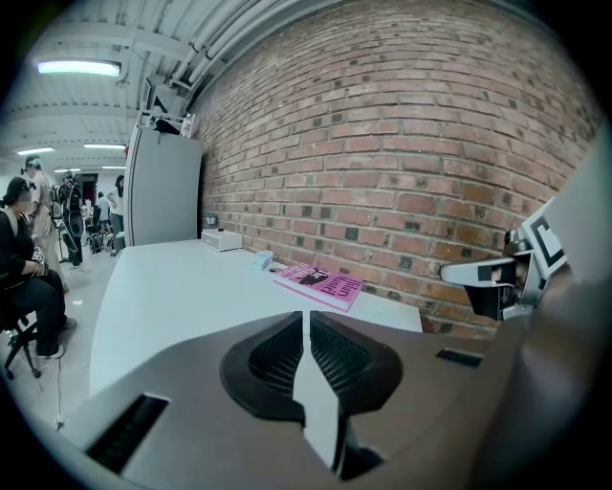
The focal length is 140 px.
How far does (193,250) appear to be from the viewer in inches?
25.14

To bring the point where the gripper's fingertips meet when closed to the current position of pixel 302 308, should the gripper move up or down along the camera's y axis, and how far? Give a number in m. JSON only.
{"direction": "down", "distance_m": 0.102}

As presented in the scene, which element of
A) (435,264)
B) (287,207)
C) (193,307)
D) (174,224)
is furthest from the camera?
(174,224)

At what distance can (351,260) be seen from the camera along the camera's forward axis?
460 millimetres

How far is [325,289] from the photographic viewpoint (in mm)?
364

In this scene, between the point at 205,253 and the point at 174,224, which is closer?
the point at 205,253

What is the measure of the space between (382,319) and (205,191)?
1.36 metres

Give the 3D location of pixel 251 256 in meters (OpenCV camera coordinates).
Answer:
(-0.248, 0.066, 0.646)

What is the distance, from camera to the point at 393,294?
39.5cm

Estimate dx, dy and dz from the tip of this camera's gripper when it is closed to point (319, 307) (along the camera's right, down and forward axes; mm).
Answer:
(29, 104, 220)

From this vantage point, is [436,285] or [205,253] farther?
[205,253]

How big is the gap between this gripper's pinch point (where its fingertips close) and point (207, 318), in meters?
0.27

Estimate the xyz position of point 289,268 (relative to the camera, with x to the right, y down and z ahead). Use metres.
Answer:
(-0.052, 0.088, 0.483)

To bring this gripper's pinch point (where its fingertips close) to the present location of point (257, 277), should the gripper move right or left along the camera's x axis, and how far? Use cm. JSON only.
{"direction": "left", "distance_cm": 16.3}

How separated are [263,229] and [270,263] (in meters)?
0.18

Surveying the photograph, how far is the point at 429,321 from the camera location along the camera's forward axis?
333 mm

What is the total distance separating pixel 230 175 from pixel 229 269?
23.98 inches

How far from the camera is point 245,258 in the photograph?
61.6 cm

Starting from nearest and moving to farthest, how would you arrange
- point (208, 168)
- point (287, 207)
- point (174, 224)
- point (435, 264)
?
point (435, 264) < point (287, 207) < point (174, 224) < point (208, 168)

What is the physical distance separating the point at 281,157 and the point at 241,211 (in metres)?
0.36

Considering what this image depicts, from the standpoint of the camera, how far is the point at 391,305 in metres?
0.35

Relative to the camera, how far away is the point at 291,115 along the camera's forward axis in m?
0.51

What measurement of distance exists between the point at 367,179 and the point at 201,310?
559 mm

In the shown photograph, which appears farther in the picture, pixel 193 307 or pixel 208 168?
pixel 208 168

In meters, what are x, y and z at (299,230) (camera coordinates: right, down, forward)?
(-0.018, -0.049, 0.556)

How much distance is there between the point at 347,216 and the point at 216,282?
454 mm

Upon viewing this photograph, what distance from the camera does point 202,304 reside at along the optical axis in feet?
0.91
